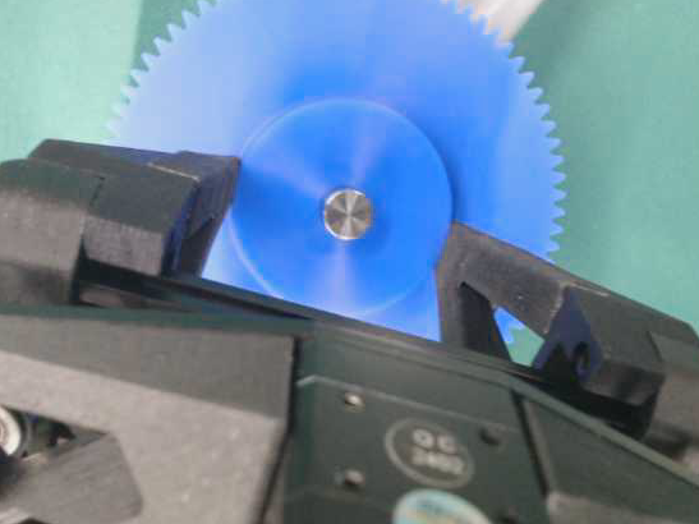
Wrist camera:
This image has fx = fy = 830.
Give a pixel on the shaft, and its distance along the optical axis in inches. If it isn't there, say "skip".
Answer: (x=348, y=214), 7.0 in
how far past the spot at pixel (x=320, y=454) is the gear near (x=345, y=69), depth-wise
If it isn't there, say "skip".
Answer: 3.7 in
